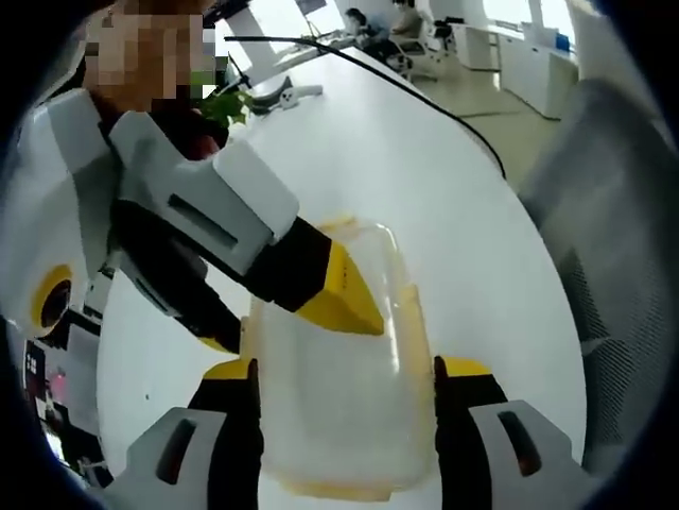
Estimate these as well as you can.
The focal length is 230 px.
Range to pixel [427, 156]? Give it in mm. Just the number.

269

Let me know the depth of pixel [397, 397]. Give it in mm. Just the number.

149

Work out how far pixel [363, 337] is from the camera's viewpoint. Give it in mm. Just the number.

182

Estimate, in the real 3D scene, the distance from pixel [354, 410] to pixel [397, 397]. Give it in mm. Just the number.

36

